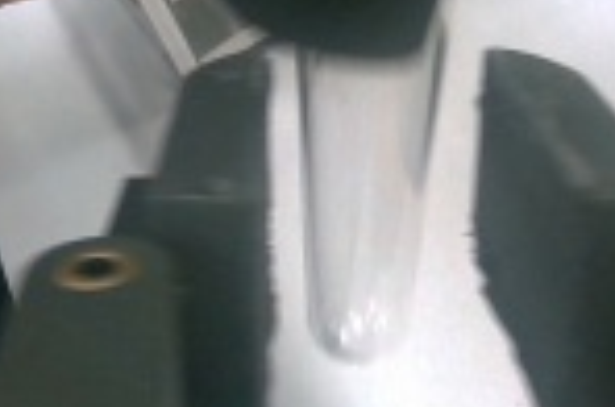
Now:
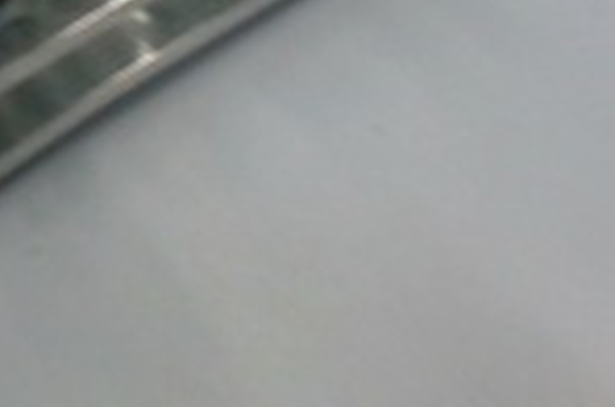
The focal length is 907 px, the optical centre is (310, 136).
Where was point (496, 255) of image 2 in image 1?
out of view
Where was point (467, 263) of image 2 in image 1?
out of view
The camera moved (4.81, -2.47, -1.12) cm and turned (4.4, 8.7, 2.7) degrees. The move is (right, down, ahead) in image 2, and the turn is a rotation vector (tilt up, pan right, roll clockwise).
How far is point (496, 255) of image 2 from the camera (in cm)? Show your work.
Match in image 1: out of view, so can't triangulate
Depth ≈ 24.4 cm
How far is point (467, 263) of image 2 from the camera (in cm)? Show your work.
Match in image 1: out of view, so can't triangulate
Depth ≈ 24.3 cm
